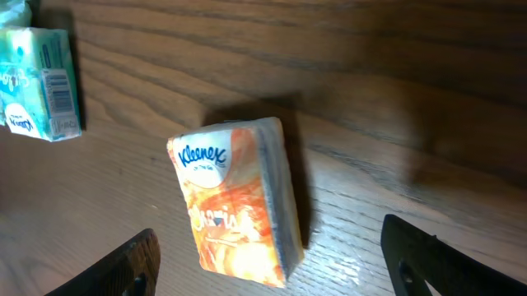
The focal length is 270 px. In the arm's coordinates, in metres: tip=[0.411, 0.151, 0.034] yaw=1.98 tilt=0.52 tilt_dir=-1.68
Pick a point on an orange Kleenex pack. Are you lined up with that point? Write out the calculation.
Orange Kleenex pack: at (229, 157)
Going straight down, the gripper lands at: (284, 219)
Offset right in the image ~ -0.022 m
Offset up in the image ~ 0.027 m
Image right, in the arm's axes = (cos(yaw), sin(yaw)) = (cos(1.98), sin(1.98)) = (-0.398, 0.917)
Image up, in the arm's axes = (-sin(yaw), cos(yaw)) = (-0.917, -0.398)
Move = offset right * image right + offset up * image up = -0.022 * (-0.398, 0.917) + 0.027 * (-0.917, -0.398) = (-0.016, -0.031) m
Goal = tip + move = (0.411, 0.151) + (-0.016, -0.031) = (0.395, 0.120) m
Length of the move = sqrt((-0.016)**2 + (-0.031)**2) = 0.035 m
Lined up (within 0.02 m)? 0.035 >= 0.02, so no
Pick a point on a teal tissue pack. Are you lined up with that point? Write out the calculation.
Teal tissue pack: at (39, 105)
Going straight down, the gripper lands at: (284, 219)
Offset right in the image ~ -0.174 m
Offset up in the image ~ 0.045 m
Image right, in the arm's axes = (cos(yaw), sin(yaw)) = (cos(1.98), sin(1.98)) = (-0.398, 0.917)
Image up, in the arm's axes = (-sin(yaw), cos(yaw)) = (-0.917, -0.398)
Move = offset right * image right + offset up * image up = -0.174 * (-0.398, 0.917) + 0.045 * (-0.917, -0.398) = (0.028, -0.177) m
Goal = tip + move = (0.411, 0.151) + (0.028, -0.177) = (0.439, -0.026) m
Length of the move = sqrt(0.028**2 + (-0.177)**2) = 0.179 m
Lined up (within 0.02 m)? 0.179 >= 0.02, so no
